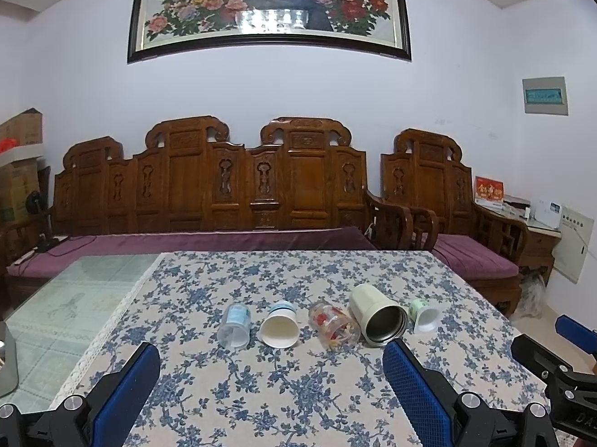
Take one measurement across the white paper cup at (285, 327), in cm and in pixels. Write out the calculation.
Physical span ≈ 6.9 cm
Endpoints: (267, 316), (299, 336)
Span in pixels = √((299 − 267)² + (336 − 316)²) = 38 px
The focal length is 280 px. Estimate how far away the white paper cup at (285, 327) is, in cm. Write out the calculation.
Depth = focal length × physical span ÷ span in pixels = 280 × 6.9 ÷ 38 = 50.8 cm
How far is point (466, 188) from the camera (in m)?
1.480
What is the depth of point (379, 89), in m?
1.356
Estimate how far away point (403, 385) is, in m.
0.094
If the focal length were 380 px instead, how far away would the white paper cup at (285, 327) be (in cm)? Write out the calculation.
Depth = focal length × physical span ÷ span in pixels = 380 × 6.9 ÷ 38 = 69.0 cm
